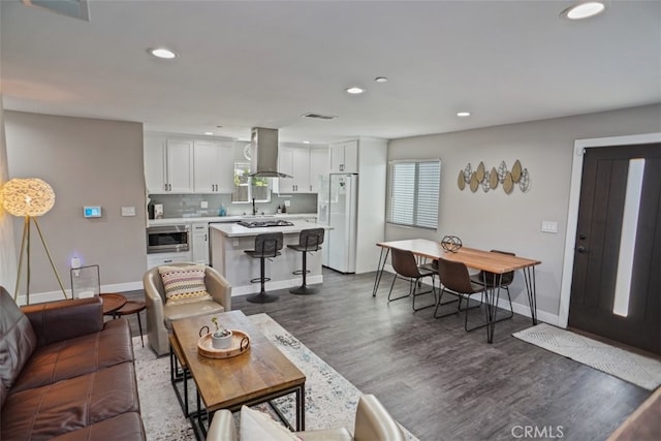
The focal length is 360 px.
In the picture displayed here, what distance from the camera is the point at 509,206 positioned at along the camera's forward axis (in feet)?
15.4

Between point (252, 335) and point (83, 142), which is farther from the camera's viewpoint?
point (83, 142)

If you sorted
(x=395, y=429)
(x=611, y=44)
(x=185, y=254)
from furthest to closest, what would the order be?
1. (x=185, y=254)
2. (x=611, y=44)
3. (x=395, y=429)

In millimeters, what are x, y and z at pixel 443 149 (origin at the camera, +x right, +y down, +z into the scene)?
(1769, -1115, 5555)

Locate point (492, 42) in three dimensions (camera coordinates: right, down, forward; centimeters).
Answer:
(92, -101, 201)

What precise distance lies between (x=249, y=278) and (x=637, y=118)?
494 cm

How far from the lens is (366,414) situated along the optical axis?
157 centimetres

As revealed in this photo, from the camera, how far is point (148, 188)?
6.25 metres

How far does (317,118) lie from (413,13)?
9.23ft

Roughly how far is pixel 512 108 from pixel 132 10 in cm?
349

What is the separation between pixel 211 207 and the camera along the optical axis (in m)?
7.33

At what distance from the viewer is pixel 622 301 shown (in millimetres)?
3701

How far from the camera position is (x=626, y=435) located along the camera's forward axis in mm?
1303

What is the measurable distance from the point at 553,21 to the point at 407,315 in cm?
351

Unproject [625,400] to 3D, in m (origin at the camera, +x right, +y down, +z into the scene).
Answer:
(2.29, 1.40, 2.76)

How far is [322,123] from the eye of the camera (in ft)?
15.8

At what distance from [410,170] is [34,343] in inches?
211

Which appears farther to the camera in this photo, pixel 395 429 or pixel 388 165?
pixel 388 165

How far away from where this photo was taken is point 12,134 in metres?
4.38

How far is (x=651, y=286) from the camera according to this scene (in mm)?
3488

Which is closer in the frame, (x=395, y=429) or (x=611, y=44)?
(x=395, y=429)

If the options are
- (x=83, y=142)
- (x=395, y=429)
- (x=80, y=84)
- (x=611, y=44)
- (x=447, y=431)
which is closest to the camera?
(x=395, y=429)

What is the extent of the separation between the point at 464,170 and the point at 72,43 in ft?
15.5
